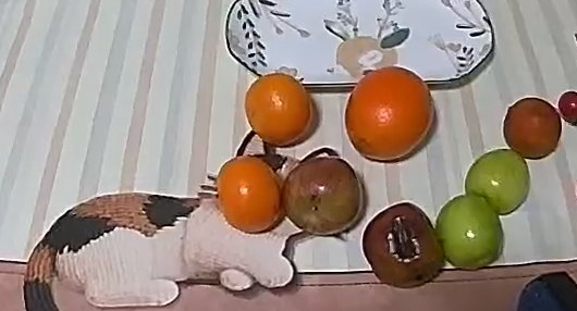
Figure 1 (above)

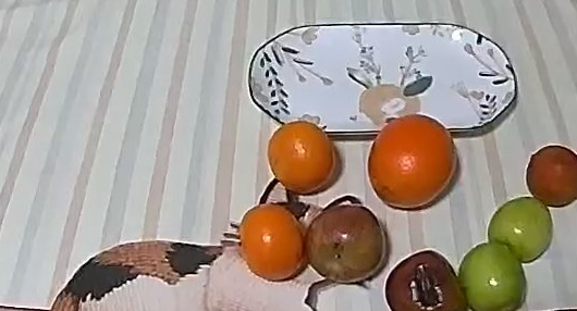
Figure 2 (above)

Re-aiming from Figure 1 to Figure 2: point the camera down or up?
up
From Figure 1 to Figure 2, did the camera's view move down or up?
up
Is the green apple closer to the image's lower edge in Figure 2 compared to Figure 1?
yes
